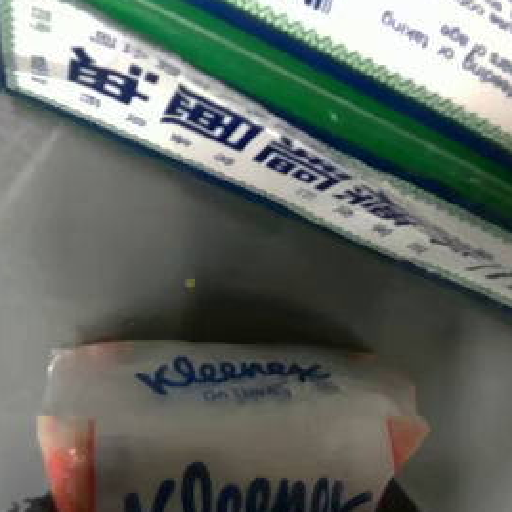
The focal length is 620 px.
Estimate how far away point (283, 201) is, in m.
0.079
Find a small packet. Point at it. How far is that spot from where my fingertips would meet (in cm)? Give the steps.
Where the fingertips would meet: at (222, 491), depth: about 9.5 cm
Small packet: at (228, 449), depth: about 6.8 cm
Ahead = object depth - fingertip depth = 6.8 - 9.5 = -2.7 cm
Right of the fingertips: about 0.1 cm
Down from the fingertips: about -1.4 cm
Distance = sqrt(ahead^2 + right^2 + down^2) = sqrt((-2.7)^2 + 0.1^2 + (-1.4)^2) = 3.0 cm
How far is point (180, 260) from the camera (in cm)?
9.1
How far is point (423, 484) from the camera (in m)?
0.099
